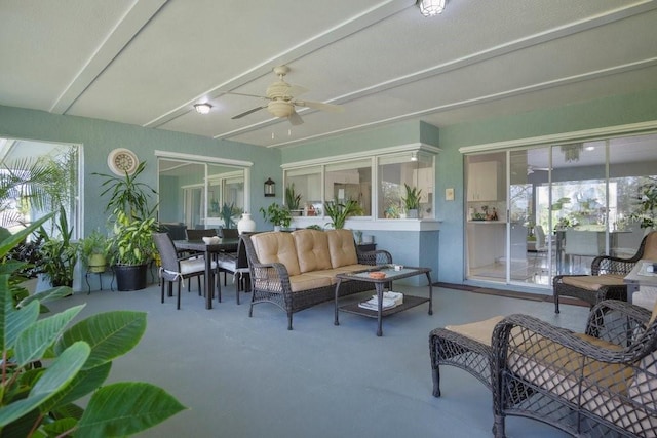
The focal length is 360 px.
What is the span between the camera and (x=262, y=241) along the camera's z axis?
13.2 ft

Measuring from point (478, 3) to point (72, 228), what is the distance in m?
5.64

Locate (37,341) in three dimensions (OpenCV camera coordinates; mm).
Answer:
(-414, 174, 519)

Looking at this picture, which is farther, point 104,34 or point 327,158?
point 327,158

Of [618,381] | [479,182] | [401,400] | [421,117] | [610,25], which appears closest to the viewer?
[618,381]

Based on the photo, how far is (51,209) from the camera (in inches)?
209

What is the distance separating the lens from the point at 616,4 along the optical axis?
8.54 ft

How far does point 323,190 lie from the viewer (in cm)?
727

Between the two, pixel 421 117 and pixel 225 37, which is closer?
pixel 225 37

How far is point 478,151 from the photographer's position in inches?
222

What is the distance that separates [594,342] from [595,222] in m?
3.89

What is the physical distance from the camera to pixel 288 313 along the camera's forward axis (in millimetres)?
3525

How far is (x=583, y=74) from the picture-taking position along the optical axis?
3.78m

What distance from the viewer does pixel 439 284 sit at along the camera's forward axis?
589 cm

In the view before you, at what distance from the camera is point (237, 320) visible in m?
3.81

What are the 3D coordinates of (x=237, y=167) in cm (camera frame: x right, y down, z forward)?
(-183, -104, 737)

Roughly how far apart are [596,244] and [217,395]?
5169 millimetres

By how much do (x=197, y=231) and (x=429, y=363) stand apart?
168 inches

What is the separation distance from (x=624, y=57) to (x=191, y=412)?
4596 mm

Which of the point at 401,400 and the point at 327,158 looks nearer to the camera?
the point at 401,400

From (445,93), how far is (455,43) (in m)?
1.30

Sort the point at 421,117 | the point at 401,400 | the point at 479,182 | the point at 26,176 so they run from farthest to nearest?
the point at 479,182, the point at 421,117, the point at 26,176, the point at 401,400

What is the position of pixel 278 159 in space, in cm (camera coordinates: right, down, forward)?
(-108, -129, 790)
